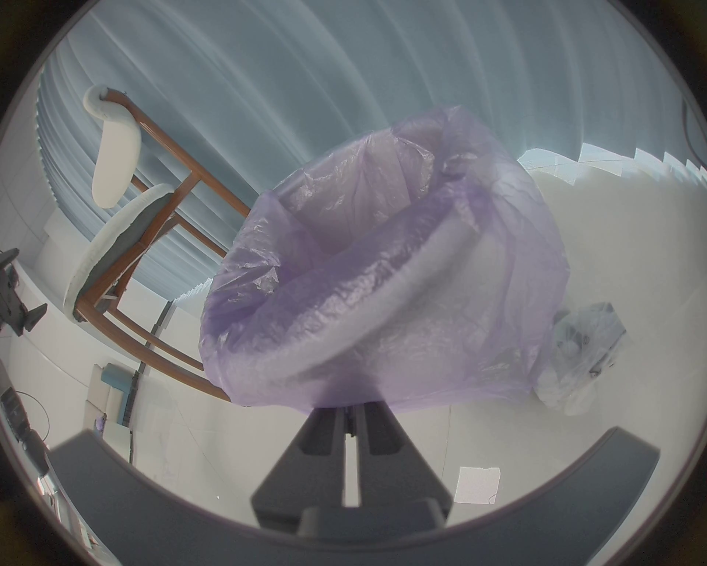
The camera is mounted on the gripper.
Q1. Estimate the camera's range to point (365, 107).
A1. 28.9 centimeters

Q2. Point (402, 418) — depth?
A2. 21.0 centimeters

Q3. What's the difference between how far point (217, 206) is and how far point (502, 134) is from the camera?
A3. 27.4 centimeters

